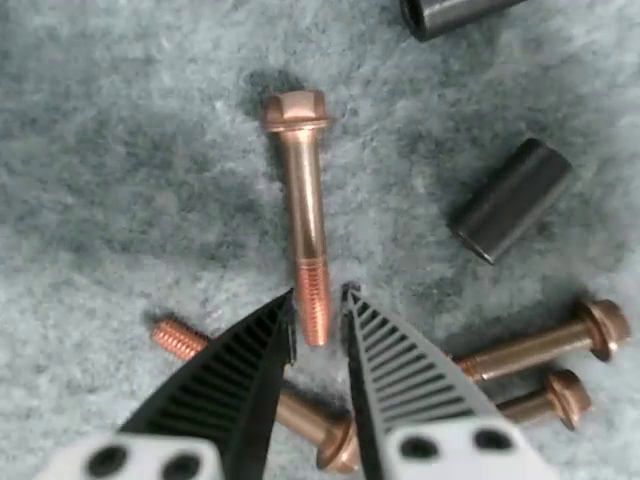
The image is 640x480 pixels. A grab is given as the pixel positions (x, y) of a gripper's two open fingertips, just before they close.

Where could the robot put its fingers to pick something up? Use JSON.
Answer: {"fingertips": [[455, 154], [550, 243]]}

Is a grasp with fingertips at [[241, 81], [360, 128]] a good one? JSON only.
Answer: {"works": true}

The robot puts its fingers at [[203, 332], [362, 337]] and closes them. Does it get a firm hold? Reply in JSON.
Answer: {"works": false, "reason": "slips"}

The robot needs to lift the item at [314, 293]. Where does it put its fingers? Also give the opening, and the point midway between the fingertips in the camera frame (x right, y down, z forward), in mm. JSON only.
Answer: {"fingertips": [[263, 217], [347, 207]], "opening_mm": 24, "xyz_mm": [-4, -8, 126]}

